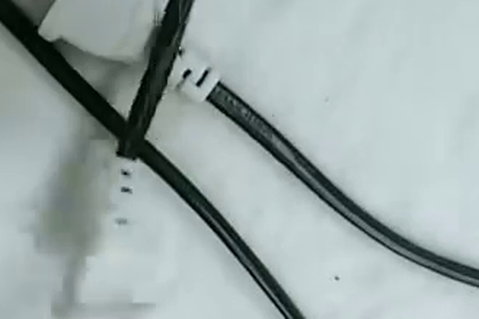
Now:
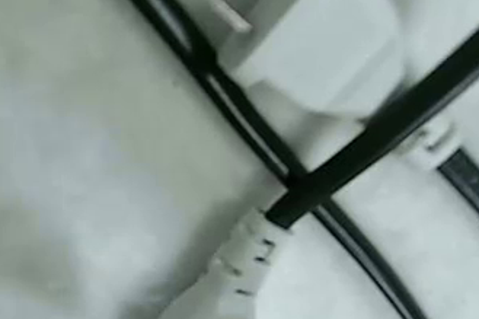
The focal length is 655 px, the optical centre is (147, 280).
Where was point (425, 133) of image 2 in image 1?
[190, 71]
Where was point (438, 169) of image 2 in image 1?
[210, 101]
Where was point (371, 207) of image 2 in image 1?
[173, 140]
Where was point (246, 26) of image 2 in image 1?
[50, 3]
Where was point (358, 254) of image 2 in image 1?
[172, 176]
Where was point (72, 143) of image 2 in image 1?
out of view
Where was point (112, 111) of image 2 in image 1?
out of view
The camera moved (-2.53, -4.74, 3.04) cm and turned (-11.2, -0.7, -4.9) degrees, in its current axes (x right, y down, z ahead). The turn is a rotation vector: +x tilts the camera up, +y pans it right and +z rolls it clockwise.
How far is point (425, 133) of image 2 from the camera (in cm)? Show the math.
Match in image 1: (190, 71)
Lens distortion: small
With the camera's turn undone = (190, 71) rotated by (11.2, 0.7, 4.9) degrees = (227, -76)
Disparity in y = -76 - 133 = -209 px
Pixels from centre = -76 - 280 = -356 px
Depth = (focal length * move down - pixels from centre * move ahead) / disparity = (655 * (-4.74) - (-356) * 3.04) / (-209) = (-3104.7 - (-1082.24)) / (-209) = -2022.46 / (-209) = 9.7 cm
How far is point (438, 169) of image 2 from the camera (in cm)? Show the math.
Match in image 1: (210, 101)
Lens distortion: small
With the camera's turn undone = (210, 101) rotated by (11.2, 0.7, 4.9) degrees = (245, -39)
Disparity in y = -39 - 169 = -208 px
Pixels from centre = -39 - 280 = -319 px
Depth = (focal length * move down - pixels from centre * move ahead) / disparity = (655 * (-4.74) - (-319) * 3.04) / (-208) = (-3104.7 - (-969.76)) / (-208) = -2134.94 / (-208) = 10.3 cm
